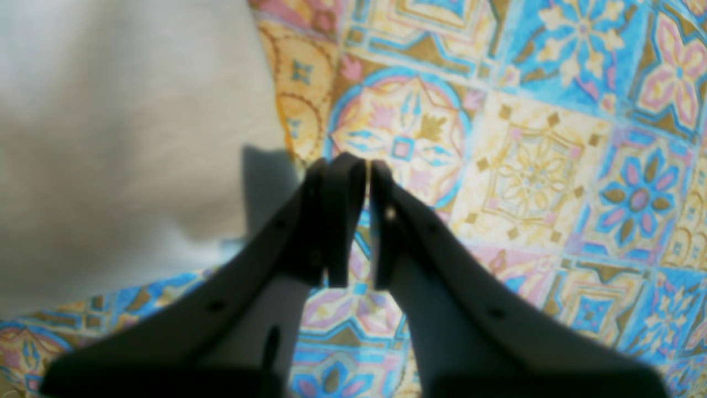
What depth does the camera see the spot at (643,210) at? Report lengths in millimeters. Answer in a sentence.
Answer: Looking through the camera, the spot at (643,210) is about 213 mm away.
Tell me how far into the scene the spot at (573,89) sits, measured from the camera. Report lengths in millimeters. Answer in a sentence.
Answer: The distance from the camera to the spot at (573,89) comes out to 182 mm.
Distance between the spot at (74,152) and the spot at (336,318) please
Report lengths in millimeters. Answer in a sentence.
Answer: The vector from the spot at (74,152) to the spot at (336,318) has a length of 161 mm.
